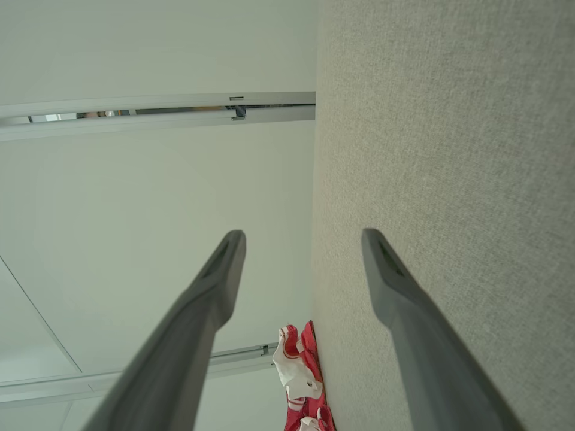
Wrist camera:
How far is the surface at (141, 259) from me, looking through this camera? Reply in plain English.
The estimated depth of the surface at (141, 259) from the camera is 98.9 centimetres.
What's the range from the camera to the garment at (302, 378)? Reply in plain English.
Measured from the camera, the garment at (302, 378) is 54.1 centimetres away.
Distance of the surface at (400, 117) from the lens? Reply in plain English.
In camera coordinates, the surface at (400, 117) has a depth of 19.8 centimetres.
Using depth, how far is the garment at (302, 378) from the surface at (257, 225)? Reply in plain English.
As the crow flies, the garment at (302, 378) to the surface at (257, 225) is 52.1 centimetres.
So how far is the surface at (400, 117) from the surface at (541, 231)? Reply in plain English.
distance from the surface at (400, 117) to the surface at (541, 231) is roughly 11.2 centimetres
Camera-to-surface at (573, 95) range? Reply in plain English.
The estimated depth of the surface at (573, 95) from the camera is 10.0 centimetres.
